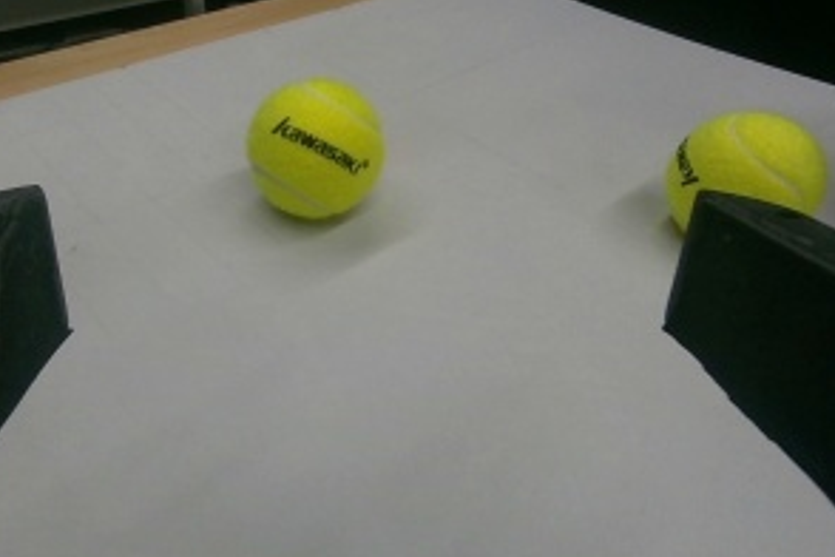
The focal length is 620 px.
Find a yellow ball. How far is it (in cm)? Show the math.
Position in the image: (313, 140)
Opposite edges: (302, 80), (329, 214)
Apparent span = sqrt((329 - 302)^2 + (214 - 80)^2) = 137 px
Real span ≈ 6.3 cm
Distance from the camera = focal length * real span / apparent span = 620 * 6.3 / 137 = 28.5 cm
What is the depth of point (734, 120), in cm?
28.6
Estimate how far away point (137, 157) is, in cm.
35.0
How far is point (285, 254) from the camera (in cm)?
29.4
